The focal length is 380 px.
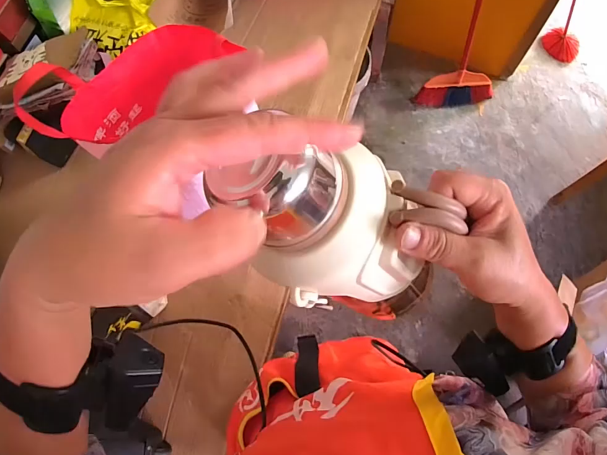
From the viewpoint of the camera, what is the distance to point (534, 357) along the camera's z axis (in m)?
0.24

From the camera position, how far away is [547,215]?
1.29 metres

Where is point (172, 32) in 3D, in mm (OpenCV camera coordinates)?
(-218, -320, 542)

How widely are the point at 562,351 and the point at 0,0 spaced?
135.4 cm

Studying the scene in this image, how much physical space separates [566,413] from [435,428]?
134 mm

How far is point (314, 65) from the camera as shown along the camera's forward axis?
6.39 inches

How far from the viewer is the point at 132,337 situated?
0.20m

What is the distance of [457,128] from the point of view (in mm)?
1461

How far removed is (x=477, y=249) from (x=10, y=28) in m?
1.24

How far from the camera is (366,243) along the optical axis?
21.2 cm

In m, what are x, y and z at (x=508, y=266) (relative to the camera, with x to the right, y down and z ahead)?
(0.123, 0.023, 0.204)

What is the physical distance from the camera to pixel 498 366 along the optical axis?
0.864 feet

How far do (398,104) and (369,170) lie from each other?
53.80 inches

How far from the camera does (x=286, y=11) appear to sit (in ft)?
3.30

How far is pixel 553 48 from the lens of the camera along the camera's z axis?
4.899 feet

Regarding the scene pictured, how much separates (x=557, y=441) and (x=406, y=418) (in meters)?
0.11

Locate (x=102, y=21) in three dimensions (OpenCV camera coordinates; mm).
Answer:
(-583, -592, 868)

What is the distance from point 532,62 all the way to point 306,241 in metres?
1.87
